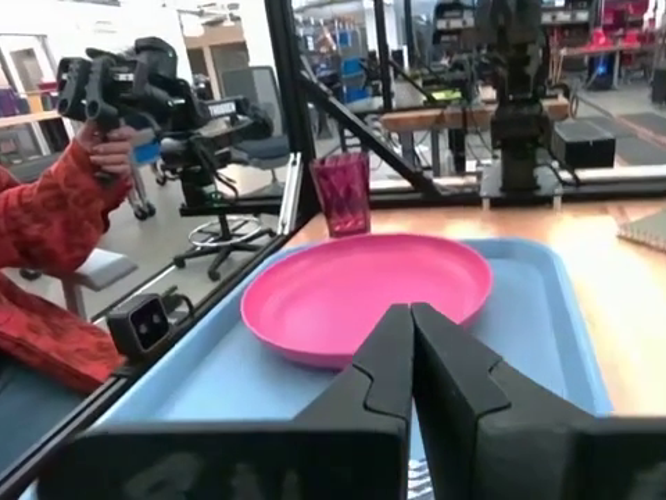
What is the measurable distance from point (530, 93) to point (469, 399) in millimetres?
672

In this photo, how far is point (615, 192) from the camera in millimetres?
651

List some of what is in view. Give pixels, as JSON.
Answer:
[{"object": "red sleeve", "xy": [14, 224]}]

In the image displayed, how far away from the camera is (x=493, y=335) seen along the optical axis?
390 mm

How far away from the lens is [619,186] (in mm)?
663

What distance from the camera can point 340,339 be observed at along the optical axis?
0.42 metres

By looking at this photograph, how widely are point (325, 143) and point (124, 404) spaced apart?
0.60 meters

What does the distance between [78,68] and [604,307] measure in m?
0.72

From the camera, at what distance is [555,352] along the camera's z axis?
35.6 centimetres

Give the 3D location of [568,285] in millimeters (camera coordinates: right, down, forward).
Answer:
(221, 33, 403)

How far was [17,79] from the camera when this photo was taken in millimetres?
4233

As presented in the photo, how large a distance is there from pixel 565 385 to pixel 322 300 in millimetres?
257

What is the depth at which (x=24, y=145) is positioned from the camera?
139.26 inches

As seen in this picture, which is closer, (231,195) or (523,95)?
(523,95)

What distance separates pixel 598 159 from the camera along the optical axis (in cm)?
234.5

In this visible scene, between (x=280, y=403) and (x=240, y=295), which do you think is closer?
(x=280, y=403)

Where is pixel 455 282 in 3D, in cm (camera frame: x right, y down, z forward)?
(13.2, 3.5, 47.1)

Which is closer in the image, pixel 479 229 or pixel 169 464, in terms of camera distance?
pixel 169 464
